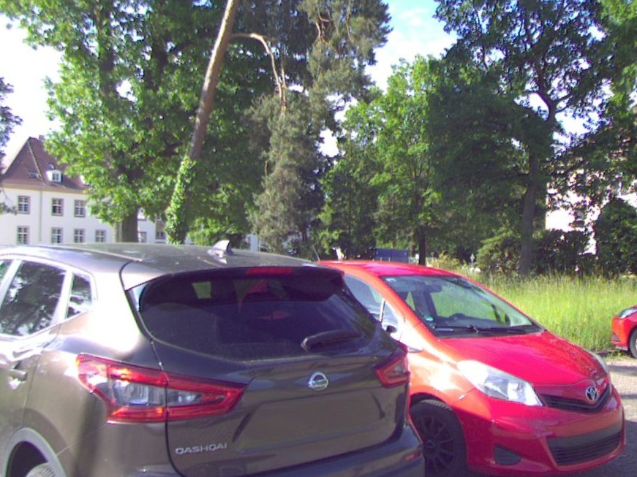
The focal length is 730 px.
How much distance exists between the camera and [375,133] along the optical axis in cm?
6033

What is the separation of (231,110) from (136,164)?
17.7ft

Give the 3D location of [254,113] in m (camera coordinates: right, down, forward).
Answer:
(-2.36, -4.45, 27.14)

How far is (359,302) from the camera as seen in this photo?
3.53m

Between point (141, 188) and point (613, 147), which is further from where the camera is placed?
point (613, 147)

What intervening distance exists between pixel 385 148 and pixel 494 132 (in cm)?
1921

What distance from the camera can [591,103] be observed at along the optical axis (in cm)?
3872

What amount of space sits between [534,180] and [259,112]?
596 inches

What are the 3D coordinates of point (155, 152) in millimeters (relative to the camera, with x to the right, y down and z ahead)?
(-7169, -3654, 32144)

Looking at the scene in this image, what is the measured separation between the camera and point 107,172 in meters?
30.5

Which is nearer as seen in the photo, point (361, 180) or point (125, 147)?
point (125, 147)

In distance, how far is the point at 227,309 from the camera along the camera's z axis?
143 inches

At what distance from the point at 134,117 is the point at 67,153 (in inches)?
177

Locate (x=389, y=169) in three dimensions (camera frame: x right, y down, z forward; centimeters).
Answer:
(560, -522, 5754)

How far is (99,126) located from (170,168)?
3185 millimetres

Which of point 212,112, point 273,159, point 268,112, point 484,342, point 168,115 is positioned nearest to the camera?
point 484,342

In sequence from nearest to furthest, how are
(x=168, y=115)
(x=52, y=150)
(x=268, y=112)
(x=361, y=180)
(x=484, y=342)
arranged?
(x=484, y=342) < (x=268, y=112) < (x=52, y=150) < (x=168, y=115) < (x=361, y=180)

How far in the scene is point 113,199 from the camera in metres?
28.8

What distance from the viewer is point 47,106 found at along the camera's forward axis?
31.9 meters

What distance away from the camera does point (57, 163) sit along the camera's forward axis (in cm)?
3146

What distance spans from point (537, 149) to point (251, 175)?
38.8 ft

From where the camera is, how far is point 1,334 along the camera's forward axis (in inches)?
145

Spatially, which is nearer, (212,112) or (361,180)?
(212,112)
